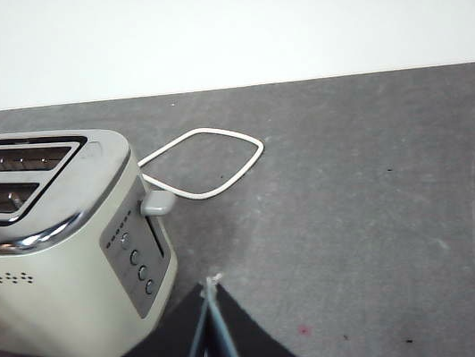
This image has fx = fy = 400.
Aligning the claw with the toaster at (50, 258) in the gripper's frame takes 11 cm left and 6 cm down.
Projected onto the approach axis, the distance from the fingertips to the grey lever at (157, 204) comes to 21 cm.
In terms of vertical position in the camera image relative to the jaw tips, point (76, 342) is further down.
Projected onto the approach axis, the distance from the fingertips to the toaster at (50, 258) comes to 14 cm.
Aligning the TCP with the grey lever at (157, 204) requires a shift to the left.
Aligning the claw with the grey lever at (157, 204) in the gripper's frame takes 5 cm left and 5 cm down.
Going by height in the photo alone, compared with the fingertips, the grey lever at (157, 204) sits higher.
